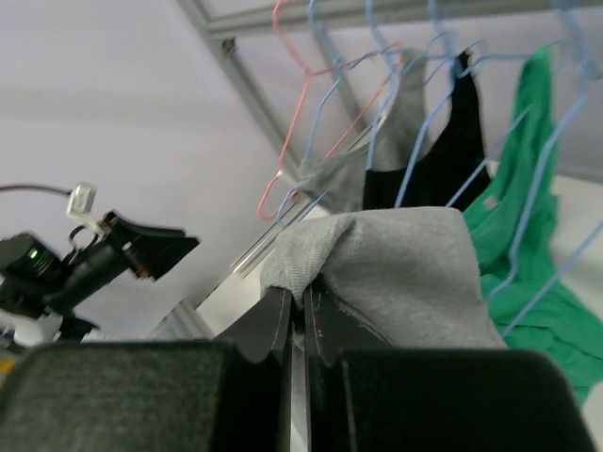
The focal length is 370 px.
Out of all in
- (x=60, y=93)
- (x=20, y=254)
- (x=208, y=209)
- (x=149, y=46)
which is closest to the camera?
(x=20, y=254)

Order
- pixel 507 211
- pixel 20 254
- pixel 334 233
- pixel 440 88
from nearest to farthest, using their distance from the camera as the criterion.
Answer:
pixel 334 233, pixel 20 254, pixel 507 211, pixel 440 88

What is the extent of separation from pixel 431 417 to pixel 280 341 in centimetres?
4.8

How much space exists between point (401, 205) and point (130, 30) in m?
0.614

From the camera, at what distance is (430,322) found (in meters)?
0.152

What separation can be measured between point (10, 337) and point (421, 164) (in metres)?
0.595

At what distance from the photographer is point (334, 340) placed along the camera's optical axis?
75mm

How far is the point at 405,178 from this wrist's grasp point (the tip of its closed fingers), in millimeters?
324

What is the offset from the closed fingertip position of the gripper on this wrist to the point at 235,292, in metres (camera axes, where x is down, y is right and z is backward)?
(0.137, -0.168, -0.774)

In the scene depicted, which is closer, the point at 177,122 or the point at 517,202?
the point at 517,202

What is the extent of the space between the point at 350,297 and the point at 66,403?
0.110 meters

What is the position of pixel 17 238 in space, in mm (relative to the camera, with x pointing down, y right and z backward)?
(10, -356, -454)

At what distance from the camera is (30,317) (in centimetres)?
48.9

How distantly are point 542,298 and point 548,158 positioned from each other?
0.199m

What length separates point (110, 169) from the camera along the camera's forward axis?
0.760m

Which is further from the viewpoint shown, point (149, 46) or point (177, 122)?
point (177, 122)

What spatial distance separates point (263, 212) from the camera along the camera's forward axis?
1.029 meters

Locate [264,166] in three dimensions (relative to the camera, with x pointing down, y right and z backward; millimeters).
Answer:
(-171, -101, -971)

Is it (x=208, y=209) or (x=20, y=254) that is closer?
(x=20, y=254)

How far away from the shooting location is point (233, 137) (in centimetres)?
89.3

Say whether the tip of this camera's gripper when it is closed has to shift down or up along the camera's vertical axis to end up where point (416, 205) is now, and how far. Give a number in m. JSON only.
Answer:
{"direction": "up", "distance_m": 0.050}

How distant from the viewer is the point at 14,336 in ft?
1.616

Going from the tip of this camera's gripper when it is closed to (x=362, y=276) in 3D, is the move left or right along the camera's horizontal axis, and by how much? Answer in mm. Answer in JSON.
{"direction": "right", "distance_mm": 24}

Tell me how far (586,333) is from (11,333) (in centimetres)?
78.0

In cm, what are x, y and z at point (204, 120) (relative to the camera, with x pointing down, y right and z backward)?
(-25.3, -22.3, -83.7)

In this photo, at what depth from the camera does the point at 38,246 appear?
1.480ft

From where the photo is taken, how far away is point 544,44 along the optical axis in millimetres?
586
